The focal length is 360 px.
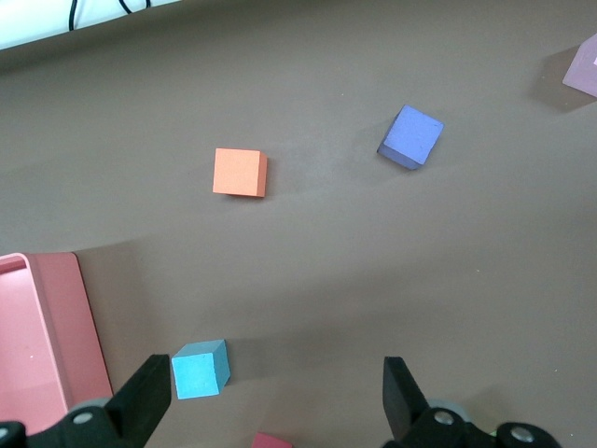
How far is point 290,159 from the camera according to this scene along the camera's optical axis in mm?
539

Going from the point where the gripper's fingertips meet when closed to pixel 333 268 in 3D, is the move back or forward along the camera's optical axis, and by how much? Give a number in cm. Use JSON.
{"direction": "forward", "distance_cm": 37.8}

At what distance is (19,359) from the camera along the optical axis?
572 millimetres

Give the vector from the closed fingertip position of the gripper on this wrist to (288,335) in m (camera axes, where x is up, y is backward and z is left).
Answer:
(-0.102, -0.387, 0.009)

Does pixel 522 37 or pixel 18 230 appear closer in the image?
pixel 522 37

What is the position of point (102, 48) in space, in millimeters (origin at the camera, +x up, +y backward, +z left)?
(276, -549, 306)

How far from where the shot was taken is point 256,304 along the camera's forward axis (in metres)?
0.55

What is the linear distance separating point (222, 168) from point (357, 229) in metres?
0.21

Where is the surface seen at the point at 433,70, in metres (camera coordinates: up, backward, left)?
(0.228, -0.520, -0.191)

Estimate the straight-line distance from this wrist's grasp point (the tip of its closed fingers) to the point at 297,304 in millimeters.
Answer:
388

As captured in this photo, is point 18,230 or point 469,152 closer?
point 469,152

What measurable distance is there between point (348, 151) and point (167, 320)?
38.0 cm

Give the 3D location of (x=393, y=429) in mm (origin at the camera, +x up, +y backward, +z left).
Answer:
(-74, -132, -34)

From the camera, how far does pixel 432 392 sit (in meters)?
0.54

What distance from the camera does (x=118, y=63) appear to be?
549mm

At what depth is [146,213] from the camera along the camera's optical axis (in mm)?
557

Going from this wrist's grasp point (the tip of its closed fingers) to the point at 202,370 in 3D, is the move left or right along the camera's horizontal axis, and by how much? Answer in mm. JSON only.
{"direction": "left", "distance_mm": 126}

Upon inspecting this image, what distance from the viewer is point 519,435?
0.311 feet

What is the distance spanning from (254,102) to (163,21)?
0.18m

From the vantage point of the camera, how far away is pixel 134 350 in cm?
56.9

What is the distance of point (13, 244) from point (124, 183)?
209 millimetres

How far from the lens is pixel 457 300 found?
532 mm

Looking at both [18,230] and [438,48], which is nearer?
[438,48]

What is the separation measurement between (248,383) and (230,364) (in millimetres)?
40

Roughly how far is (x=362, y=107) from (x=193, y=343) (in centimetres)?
43.9
